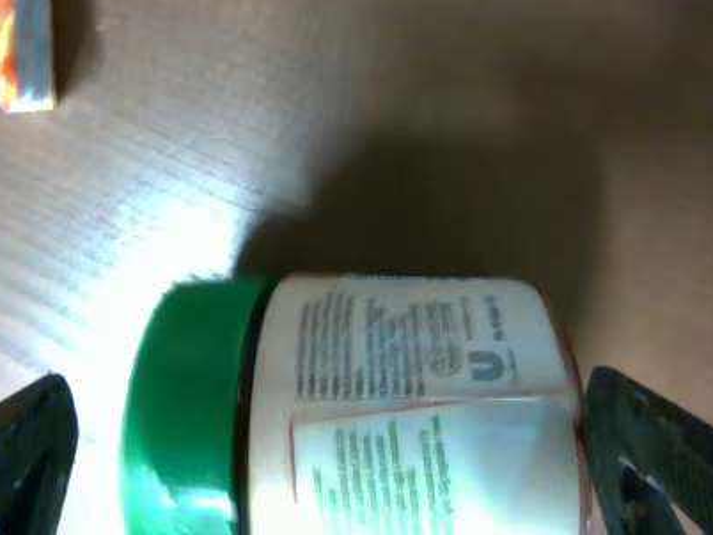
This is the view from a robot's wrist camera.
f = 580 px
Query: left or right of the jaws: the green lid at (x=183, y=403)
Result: left
